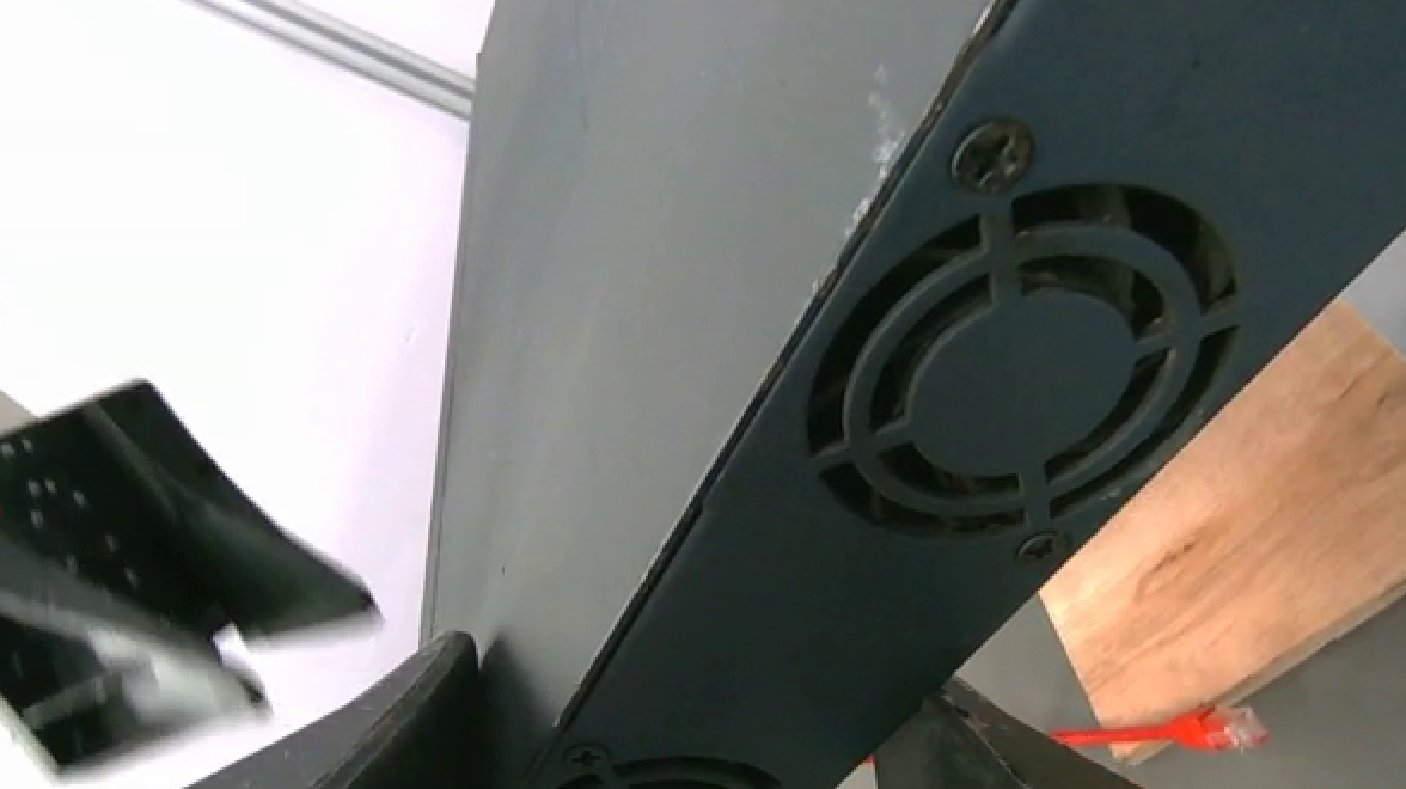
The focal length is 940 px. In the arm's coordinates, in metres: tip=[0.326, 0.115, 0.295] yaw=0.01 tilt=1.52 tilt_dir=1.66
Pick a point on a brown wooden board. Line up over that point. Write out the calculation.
Brown wooden board: at (1318, 498)
Where the gripper would land: (681, 651)
Gap right in the image ≈ -0.001 m
Gap up in the image ≈ 0.130 m
Image right, in the arm's axes = (cos(yaw), sin(yaw)) = (cos(0.01), sin(0.01)) = (1.000, 0.010)
Image up, in the arm's axes = (-sin(yaw), cos(yaw)) = (-0.010, 1.000)
Move = gap right × image right + gap up × image up = -0.001 × (1.000, 0.010) + 0.130 × (-0.010, 1.000) = (-0.002, 0.130) m
New position = tip + move = (0.326, 0.115) + (-0.002, 0.130) = (0.324, 0.245) m
Length of the move = √((-0.002)² + 0.130²) = 0.130 m
Lined up before moving (within 0.02 m)? 0.130 ≥ 0.02, so no
